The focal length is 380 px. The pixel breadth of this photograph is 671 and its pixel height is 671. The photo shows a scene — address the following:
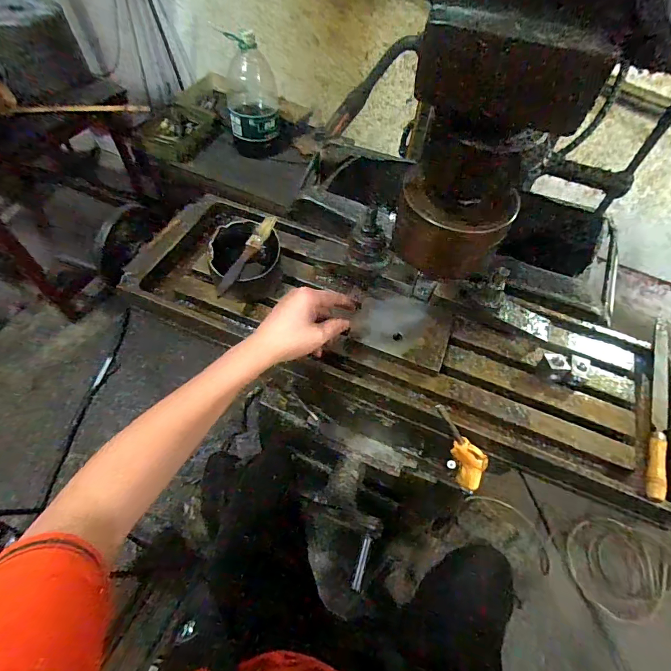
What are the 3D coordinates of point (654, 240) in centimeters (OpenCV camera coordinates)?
(122.8, -36.6, 148.0)

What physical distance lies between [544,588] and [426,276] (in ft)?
3.654

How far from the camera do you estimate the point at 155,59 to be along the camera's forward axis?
178.5cm

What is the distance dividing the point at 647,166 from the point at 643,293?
1.934 ft

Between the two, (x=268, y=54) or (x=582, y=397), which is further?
(x=268, y=54)

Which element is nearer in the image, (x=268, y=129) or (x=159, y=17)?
(x=268, y=129)

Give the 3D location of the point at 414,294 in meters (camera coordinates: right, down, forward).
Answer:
(0.112, -0.058, 0.546)

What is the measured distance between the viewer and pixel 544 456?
18.09 inches

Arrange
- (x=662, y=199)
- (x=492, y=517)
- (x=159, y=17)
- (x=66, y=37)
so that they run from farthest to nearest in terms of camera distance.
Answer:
(x=159, y=17)
(x=662, y=199)
(x=66, y=37)
(x=492, y=517)

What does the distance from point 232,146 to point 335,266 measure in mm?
1097

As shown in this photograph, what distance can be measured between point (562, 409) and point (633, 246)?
1.417 meters

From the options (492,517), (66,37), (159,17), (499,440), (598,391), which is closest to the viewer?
(499,440)

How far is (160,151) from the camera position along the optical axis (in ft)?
4.746

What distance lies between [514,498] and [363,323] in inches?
39.84

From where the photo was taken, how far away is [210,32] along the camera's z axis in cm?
165.1

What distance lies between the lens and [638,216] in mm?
1427

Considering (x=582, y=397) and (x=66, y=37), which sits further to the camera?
(x=66, y=37)

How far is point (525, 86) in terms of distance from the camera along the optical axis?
45.7cm

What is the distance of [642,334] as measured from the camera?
1.765 meters

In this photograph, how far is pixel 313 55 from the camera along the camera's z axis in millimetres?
1533

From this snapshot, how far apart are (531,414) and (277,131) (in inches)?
54.30

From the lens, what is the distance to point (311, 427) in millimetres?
665

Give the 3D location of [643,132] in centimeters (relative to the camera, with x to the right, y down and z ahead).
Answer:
(97.3, -64.1, 121.6)
